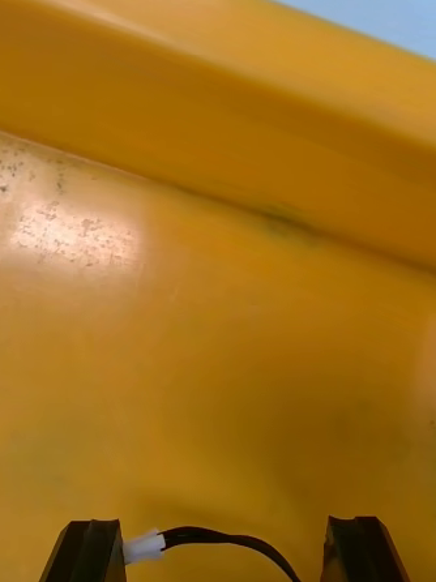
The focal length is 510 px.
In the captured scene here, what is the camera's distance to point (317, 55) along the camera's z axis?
0.280 feet

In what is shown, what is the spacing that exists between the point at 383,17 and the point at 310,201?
7.7 centimetres

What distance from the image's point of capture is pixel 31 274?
14.2 cm

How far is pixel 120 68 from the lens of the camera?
0.094 metres

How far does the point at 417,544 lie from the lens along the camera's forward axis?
0.148m

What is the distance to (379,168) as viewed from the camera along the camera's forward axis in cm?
10.2

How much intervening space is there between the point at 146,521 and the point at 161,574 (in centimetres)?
1.5

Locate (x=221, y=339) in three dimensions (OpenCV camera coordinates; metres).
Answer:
(0.001, 0.014, 0.146)

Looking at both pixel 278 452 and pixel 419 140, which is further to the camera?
pixel 278 452

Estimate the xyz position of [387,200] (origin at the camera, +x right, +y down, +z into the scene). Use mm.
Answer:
(38, -20, 115)

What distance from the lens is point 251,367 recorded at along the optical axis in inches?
5.77

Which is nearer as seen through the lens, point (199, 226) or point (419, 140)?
point (419, 140)

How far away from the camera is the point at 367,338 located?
15.1cm

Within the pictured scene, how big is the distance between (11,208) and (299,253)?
0.083 m

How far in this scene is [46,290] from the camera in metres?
0.143

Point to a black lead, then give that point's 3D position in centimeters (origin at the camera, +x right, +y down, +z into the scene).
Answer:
(252, 540), at (1.0, 7.0, 14.3)

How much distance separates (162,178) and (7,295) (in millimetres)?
54

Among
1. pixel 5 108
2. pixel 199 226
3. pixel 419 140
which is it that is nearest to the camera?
pixel 419 140
